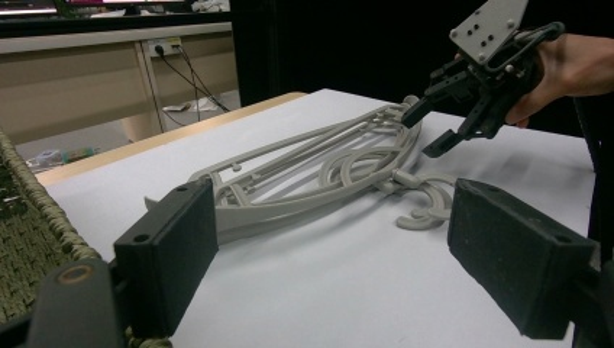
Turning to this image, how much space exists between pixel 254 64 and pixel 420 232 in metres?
1.409

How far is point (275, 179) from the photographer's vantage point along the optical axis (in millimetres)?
386

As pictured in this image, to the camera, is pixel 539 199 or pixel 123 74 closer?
pixel 539 199

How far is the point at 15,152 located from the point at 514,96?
0.403 meters

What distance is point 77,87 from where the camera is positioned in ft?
4.461

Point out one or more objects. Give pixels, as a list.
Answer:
- hangers [330,197]

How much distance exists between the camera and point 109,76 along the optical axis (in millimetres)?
1430

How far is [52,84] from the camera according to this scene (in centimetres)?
129.4

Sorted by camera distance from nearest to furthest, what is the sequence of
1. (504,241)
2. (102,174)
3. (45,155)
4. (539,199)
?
(504,241), (539,199), (102,174), (45,155)

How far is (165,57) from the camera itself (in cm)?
156.2

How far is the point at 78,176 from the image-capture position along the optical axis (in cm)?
39.7

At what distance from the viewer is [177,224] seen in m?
0.075

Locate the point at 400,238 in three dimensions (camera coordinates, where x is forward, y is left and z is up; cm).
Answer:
(29.1, -8.6, -6.0)

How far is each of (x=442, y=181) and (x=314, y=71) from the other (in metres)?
1.148

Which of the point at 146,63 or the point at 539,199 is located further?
the point at 146,63

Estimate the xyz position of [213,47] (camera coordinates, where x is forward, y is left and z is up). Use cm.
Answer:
(171.7, 51.4, 69.6)

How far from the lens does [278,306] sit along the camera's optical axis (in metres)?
0.229

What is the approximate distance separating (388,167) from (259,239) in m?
0.171
